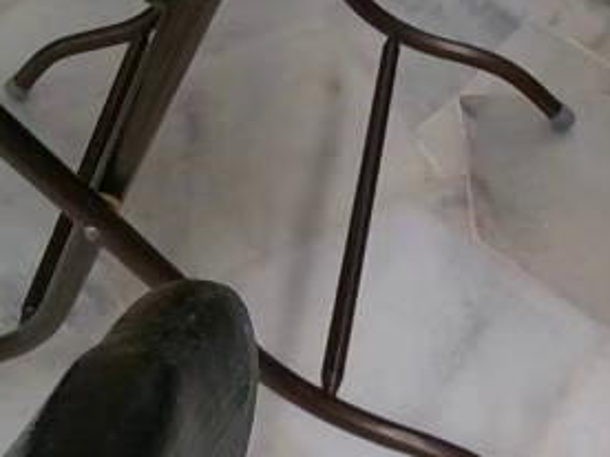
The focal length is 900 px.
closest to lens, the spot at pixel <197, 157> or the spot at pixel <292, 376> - The spot at pixel <292, 376>.
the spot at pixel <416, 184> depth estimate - 96 centimetres.
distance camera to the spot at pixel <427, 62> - 107 centimetres.
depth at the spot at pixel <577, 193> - 93 centimetres.
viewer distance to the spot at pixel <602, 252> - 89 centimetres.
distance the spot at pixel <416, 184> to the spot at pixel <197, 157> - 24 centimetres.
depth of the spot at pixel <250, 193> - 96 centimetres.
